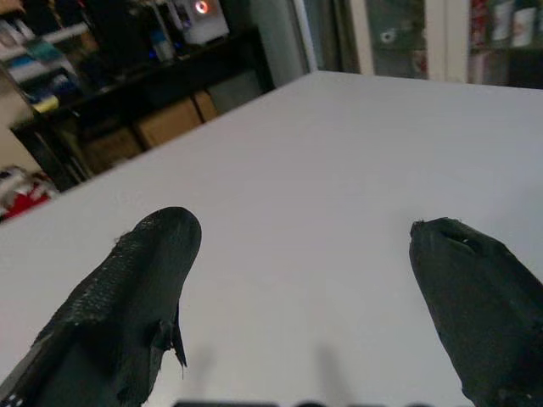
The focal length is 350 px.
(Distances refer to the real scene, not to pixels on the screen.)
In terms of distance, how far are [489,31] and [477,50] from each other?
0.045m

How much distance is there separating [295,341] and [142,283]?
0.180 m

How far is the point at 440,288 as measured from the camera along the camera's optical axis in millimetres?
85

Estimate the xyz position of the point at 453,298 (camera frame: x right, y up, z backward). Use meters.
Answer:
(0.041, -0.022, -0.080)

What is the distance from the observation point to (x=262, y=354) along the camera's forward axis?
224 mm

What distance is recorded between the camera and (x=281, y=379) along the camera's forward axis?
208 millimetres

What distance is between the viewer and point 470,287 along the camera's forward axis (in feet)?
0.241

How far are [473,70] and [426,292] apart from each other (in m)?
0.984

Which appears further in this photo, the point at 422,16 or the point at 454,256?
the point at 422,16

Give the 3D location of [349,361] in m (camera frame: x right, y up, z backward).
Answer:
(0.044, -0.094, -0.203)

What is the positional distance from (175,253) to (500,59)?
103.7 cm

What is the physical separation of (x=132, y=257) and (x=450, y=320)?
0.073 m

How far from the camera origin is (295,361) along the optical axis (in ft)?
0.701

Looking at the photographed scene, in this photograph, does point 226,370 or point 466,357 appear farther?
point 226,370

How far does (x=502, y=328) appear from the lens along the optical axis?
0.215 ft

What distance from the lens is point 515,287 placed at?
0.215 feet

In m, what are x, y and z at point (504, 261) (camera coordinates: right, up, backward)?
(0.047, -0.012, -0.070)

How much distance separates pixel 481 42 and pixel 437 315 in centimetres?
99.9

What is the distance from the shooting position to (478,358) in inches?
2.83

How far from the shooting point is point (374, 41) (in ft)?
3.565

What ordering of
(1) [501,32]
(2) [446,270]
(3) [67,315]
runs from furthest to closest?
(1) [501,32] → (2) [446,270] → (3) [67,315]

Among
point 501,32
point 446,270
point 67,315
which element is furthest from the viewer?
point 501,32
